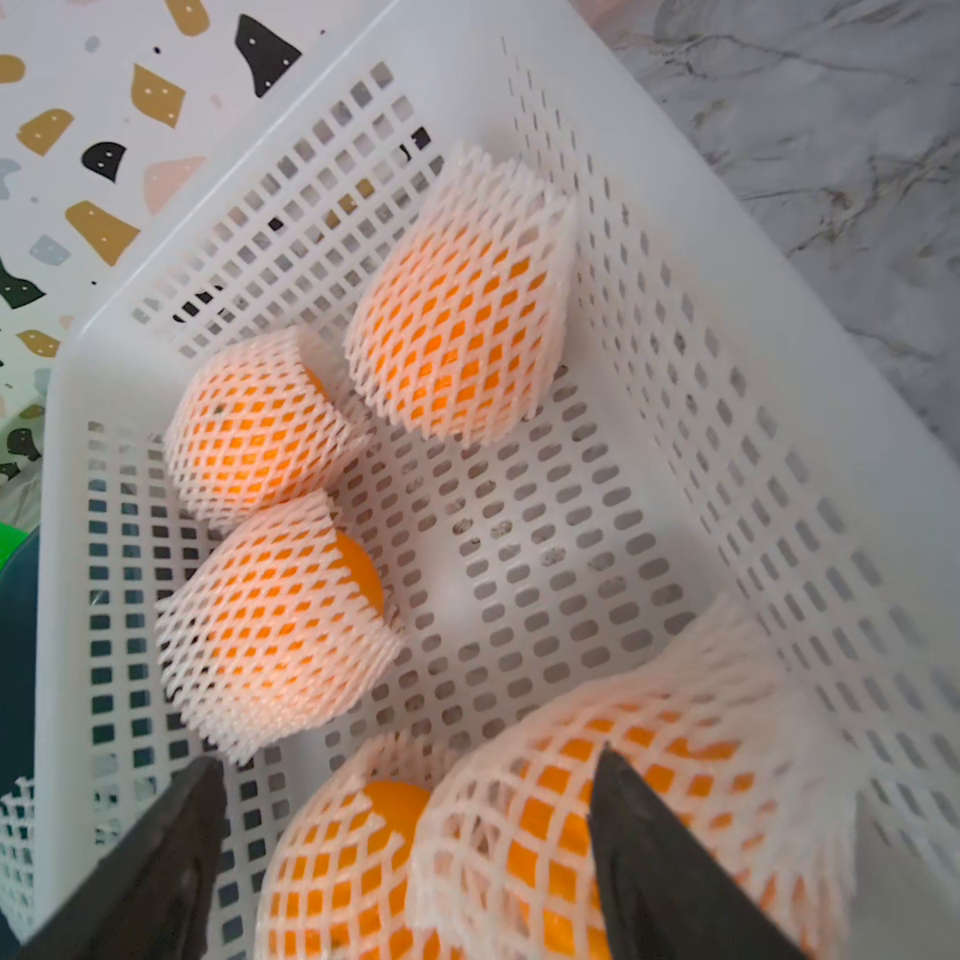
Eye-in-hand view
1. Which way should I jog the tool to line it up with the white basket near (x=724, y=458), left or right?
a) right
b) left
a
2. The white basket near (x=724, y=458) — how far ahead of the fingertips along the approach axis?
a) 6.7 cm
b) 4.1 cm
a
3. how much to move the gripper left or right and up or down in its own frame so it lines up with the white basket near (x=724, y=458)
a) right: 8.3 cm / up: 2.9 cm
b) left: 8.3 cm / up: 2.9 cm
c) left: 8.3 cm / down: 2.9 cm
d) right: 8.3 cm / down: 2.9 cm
a
